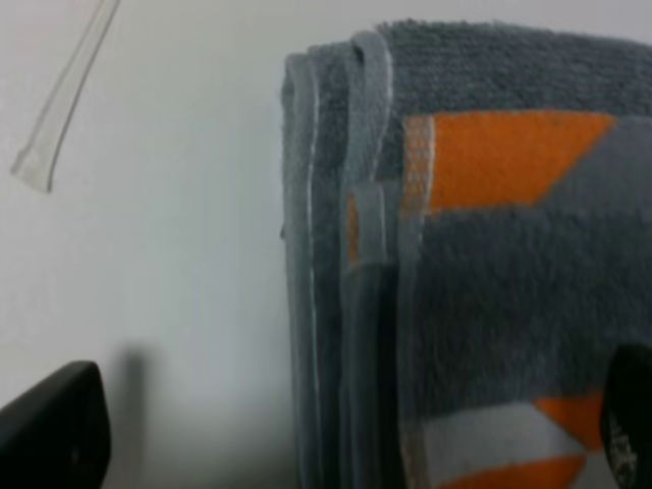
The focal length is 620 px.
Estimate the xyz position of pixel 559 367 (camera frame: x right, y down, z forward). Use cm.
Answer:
(5.6, 3.0, 14.8)

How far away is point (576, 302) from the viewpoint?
148mm

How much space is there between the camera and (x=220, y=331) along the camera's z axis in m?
0.15

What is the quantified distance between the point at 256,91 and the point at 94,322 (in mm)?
66

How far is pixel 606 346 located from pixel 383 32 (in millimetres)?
92

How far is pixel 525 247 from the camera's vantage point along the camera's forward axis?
0.463 feet

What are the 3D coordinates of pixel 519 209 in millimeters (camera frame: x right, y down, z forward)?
(44, -7, 140)

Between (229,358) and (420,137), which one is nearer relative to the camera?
(420,137)

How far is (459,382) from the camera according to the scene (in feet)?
0.45

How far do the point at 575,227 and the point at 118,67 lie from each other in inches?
4.35

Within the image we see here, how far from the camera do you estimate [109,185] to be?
139 mm

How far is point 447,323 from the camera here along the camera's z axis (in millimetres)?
135

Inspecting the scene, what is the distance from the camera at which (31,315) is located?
13.6 centimetres

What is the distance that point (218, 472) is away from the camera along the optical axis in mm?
150

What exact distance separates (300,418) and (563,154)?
87 mm

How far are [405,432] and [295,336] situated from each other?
3.4 centimetres

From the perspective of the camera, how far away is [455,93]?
131 mm

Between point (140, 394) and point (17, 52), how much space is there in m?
0.08

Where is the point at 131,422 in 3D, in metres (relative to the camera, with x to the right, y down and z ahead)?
(-0.044, 0.041, 0.142)
